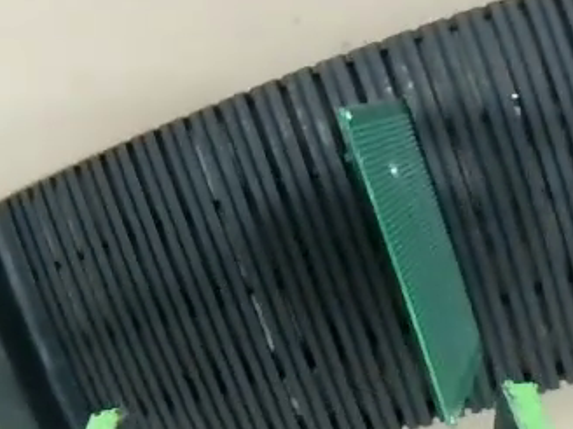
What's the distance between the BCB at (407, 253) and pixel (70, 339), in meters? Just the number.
0.193

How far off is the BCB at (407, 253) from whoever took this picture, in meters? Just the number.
0.221

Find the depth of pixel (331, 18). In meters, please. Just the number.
0.288

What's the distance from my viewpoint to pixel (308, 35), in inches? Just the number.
11.5

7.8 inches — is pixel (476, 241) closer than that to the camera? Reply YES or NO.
NO.

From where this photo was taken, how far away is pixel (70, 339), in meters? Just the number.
0.319

